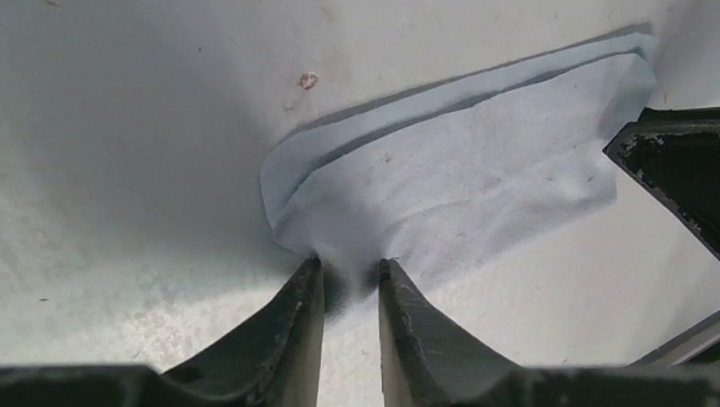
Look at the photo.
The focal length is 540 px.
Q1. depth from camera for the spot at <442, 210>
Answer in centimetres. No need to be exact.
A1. 16 centimetres.

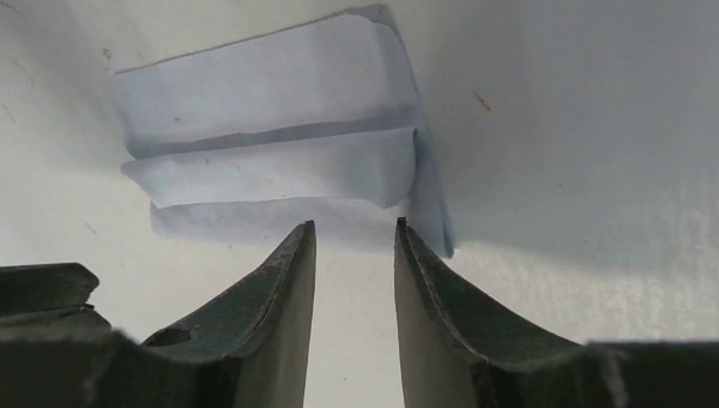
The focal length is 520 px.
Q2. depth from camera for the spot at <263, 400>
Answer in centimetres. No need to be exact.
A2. 7 centimetres.

